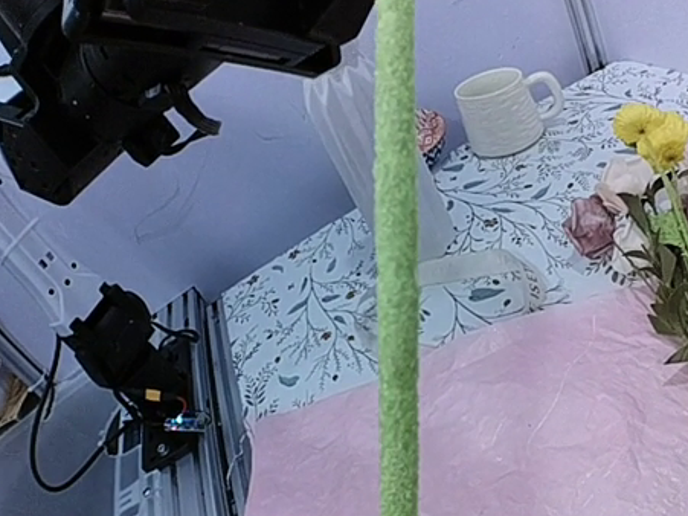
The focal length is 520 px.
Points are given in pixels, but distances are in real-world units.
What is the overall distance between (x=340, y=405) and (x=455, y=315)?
127 millimetres

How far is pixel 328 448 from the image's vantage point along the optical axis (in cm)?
39.5

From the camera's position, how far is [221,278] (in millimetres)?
758

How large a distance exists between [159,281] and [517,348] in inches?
21.32

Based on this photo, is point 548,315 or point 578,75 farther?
point 578,75

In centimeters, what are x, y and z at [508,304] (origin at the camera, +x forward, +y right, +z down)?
(42.6, 14.0, 3.9)

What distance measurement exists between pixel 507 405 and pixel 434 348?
0.100 meters

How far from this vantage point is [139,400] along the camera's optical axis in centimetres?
50.6

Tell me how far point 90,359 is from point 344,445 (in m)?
0.261

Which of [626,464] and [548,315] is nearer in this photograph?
[626,464]

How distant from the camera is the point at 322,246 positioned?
2.139 feet

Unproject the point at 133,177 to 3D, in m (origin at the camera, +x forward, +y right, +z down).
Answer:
(0.661, -0.285, -0.110)

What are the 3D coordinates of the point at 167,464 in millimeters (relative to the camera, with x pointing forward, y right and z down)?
(468, -179, 201)

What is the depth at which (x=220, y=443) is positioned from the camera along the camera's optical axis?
46.3 centimetres

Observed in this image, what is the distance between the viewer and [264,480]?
39.9 centimetres

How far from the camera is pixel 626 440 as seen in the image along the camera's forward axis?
0.274 m

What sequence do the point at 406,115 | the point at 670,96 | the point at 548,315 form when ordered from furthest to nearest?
the point at 670,96 > the point at 548,315 > the point at 406,115

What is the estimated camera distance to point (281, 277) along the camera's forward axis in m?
0.647

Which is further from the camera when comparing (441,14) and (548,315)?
(441,14)

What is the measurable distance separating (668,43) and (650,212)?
0.409m

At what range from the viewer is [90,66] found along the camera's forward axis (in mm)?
185

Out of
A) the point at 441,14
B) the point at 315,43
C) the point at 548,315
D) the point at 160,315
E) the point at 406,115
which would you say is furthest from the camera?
the point at 160,315

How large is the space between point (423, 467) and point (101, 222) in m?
0.552
